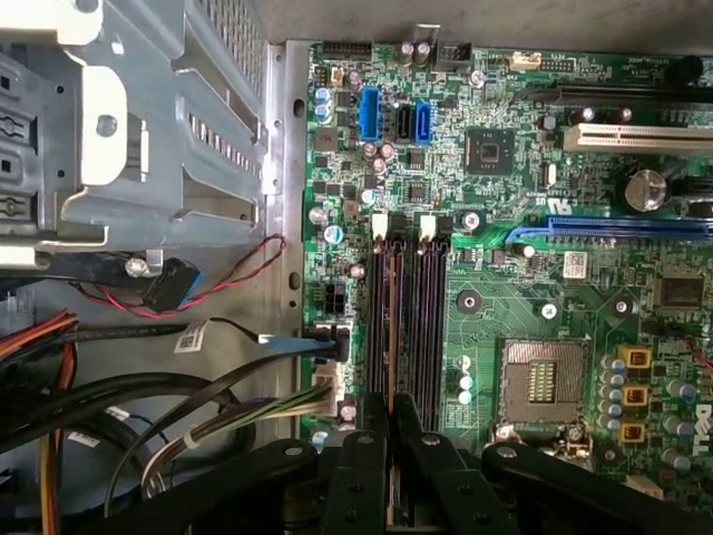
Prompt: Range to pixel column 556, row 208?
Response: approximately 210 millimetres

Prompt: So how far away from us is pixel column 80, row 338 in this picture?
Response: approximately 210 millimetres

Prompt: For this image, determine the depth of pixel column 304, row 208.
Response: approximately 209 millimetres

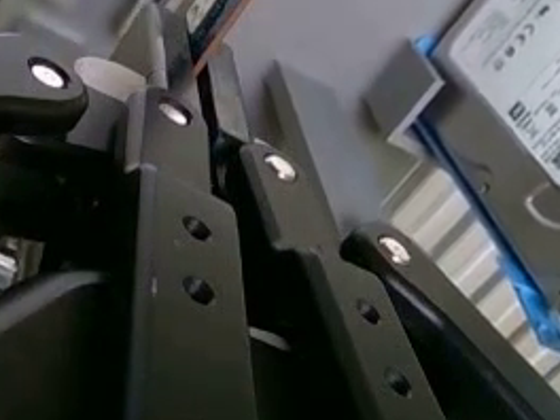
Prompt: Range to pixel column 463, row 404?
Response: approximately 108 millimetres

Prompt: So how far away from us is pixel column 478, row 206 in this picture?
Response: approximately 317 millimetres

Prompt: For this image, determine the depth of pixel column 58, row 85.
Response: approximately 104 millimetres

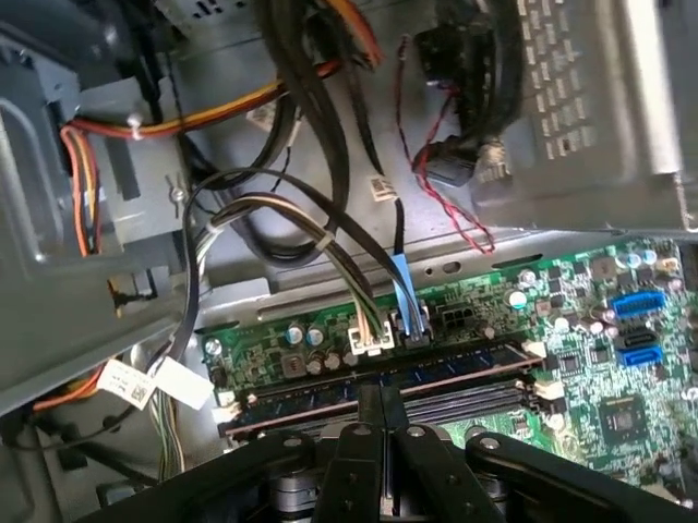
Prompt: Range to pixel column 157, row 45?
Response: approximately 191 millimetres

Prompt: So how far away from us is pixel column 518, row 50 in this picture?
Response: approximately 116 millimetres

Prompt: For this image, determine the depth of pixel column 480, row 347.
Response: approximately 204 millimetres

